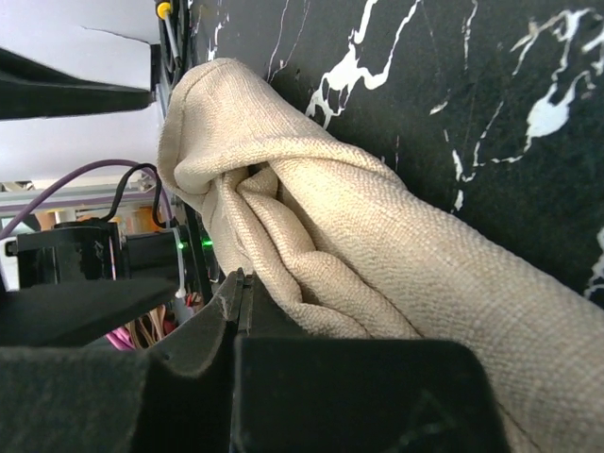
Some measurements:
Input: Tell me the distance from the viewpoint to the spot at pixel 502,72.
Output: around 73 millimeters
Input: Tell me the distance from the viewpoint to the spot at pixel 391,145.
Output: around 102 millimeters
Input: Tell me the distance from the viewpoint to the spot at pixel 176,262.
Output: around 376 millimeters
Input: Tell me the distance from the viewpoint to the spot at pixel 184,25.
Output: around 311 millimeters
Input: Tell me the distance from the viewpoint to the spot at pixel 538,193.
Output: around 69 millimeters
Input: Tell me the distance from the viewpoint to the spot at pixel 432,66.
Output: around 87 millimeters
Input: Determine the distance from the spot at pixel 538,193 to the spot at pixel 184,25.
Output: around 313 millimeters
